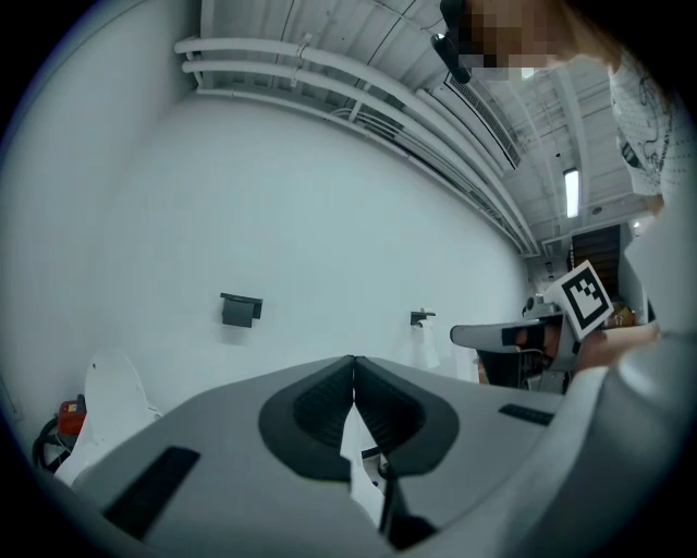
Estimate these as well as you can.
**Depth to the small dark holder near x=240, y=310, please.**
61.3 cm

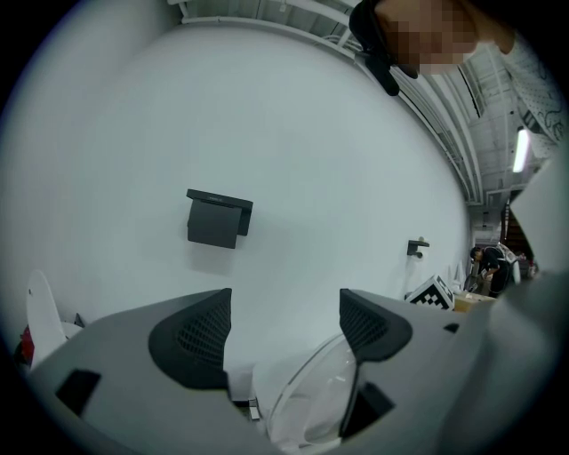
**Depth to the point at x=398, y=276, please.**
66.1 cm

